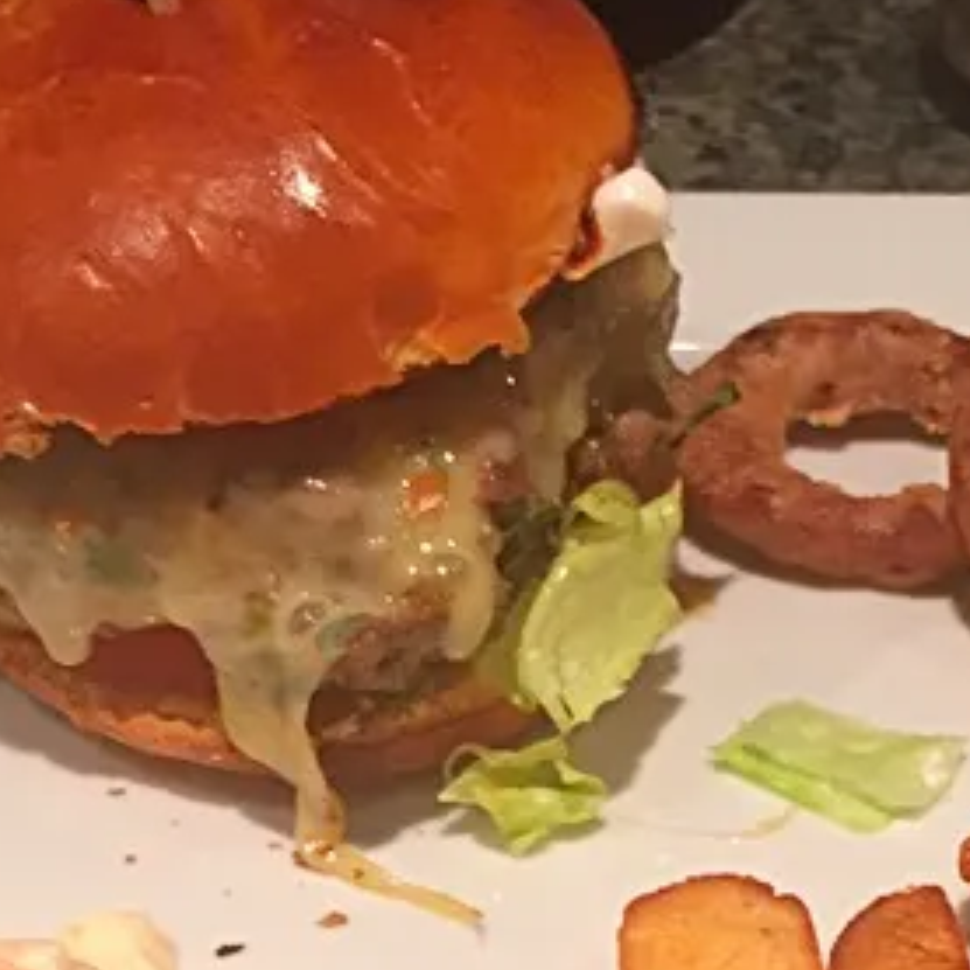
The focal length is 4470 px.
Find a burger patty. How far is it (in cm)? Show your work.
Pixel: (320, 513)
Edge pixels: (12, 604), (670, 414)
Span in the image = √((670 - 12)² + (604 - 414)²) = 685 px
Actual span ≈ 8.6 cm
Depth = focal length · actual span / span in the image = 4470 · 8.6 / 685 = 56.1 cm
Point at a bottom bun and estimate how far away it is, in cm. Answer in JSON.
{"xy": [201, 737], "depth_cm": 57.0}
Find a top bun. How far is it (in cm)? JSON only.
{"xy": [222, 173], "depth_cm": 54.2}
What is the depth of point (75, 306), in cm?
54.0
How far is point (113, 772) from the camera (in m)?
0.580
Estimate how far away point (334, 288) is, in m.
0.542
